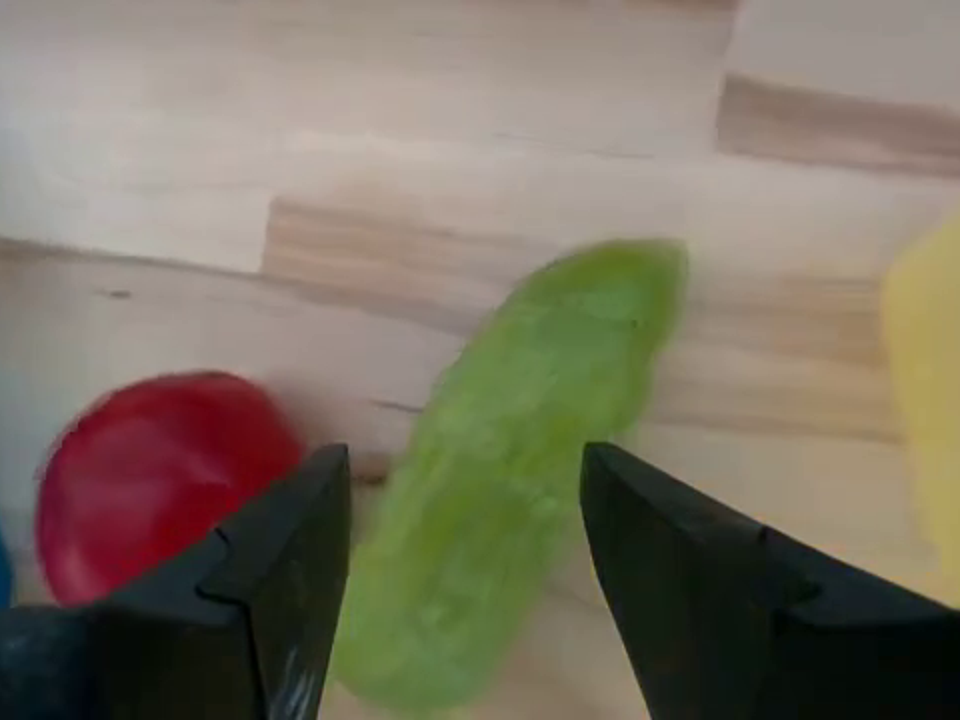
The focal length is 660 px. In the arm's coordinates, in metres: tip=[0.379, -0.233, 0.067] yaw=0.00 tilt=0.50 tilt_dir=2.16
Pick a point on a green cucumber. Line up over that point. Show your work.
Green cucumber: at (509, 481)
Spot straight below the gripper: (498, 454)
Error right in the picture ≈ 0.002 m
Error up in the picture ≈ -0.006 m
Picture right, in the arm's axes = (cos(yaw), sin(yaw)) = (cos(0.00), sin(0.00)) = (1.000, 0.000)
Picture up, in the arm's axes = (-sin(yaw), cos(yaw)) = (0.000, 1.000)
Move = error right × picture right + error up × picture up = 0.002 × (1.000, 0.000) + (-0.006) × (0.000, 1.000) = (0.002, -0.006) m
Goal = tip + move = (0.379, -0.233) + (0.002, -0.006) = (0.381, -0.239) m
Length of the move = √(0.002² + (-0.006)²) = 0.006 m
Lined up before moving (within 0.02 m)? 0.006 < 0.02, so yes
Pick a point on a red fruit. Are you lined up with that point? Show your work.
Red fruit: at (161, 491)
Spot straight below the gripper: (498, 454)
Error right in the picture ≈ -0.072 m
Error up in the picture ≈ -0.008 m
Picture right, in the arm's axes = (cos(yaw), sin(yaw)) = (cos(0.00), sin(0.00)) = (1.000, 0.000)
Picture up, in the arm's axes = (-sin(yaw), cos(yaw)) = (0.000, 1.000)
Move = error right × picture right + error up × picture up = -0.072 × (1.000, 0.000) + (-0.008) × (0.000, 1.000) = (-0.072, -0.008) m
Goal = tip + move = (0.379, -0.233) + (-0.072, -0.008) = (0.307, -0.241) m
Length of the move = √((-0.072)² + (-0.008)²) = 0.072 m
Lined up (within 0.02 m)? 0.072 ≥ 0.02, so no
